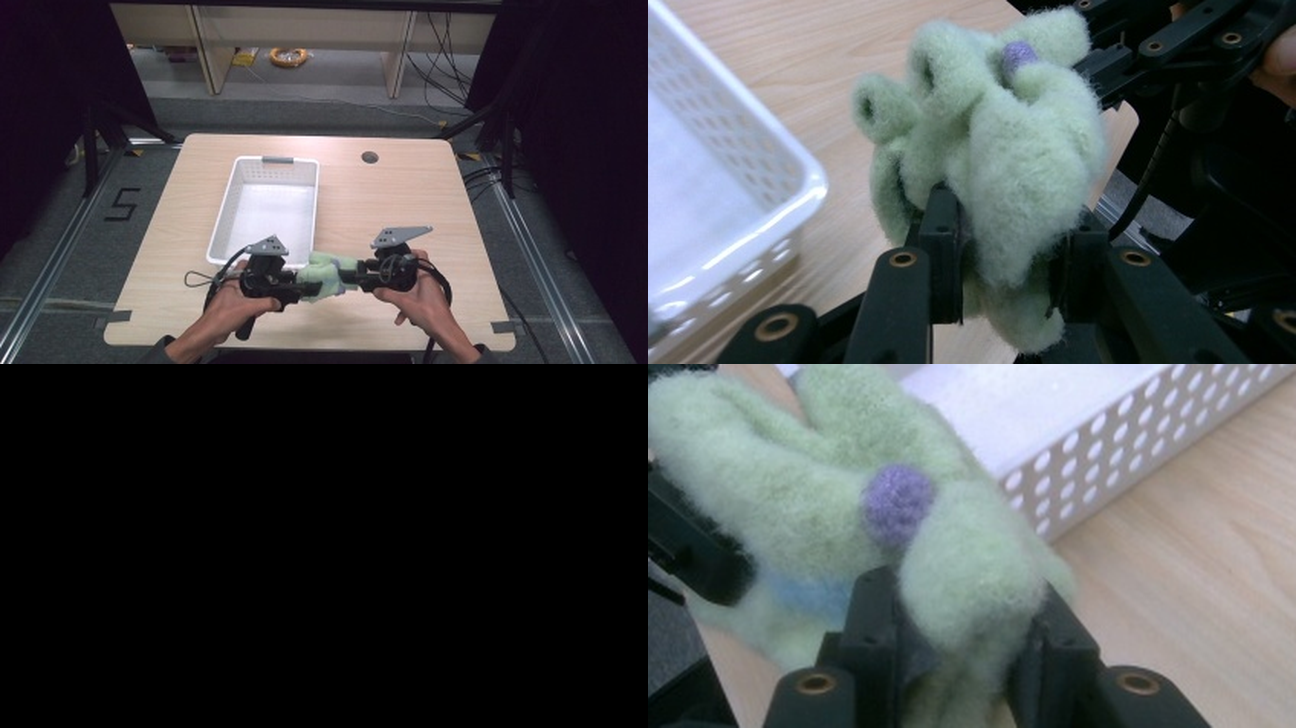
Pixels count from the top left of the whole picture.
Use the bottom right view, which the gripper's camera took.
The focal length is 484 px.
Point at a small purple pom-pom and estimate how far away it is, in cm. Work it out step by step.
Position in the image: (897, 502)
Edge pixels: (875, 535), (914, 469)
Size in pixels = sqrt((914 - 875)^2 + (535 - 469)^2) = 77 px
True size: about 1.5 cm
Depth = focal length * true size / size in pixels = 484 * 1.5 / 77 = 9.4 cm
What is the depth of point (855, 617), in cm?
8.0
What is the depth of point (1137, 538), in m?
0.245
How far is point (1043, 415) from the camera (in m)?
0.311
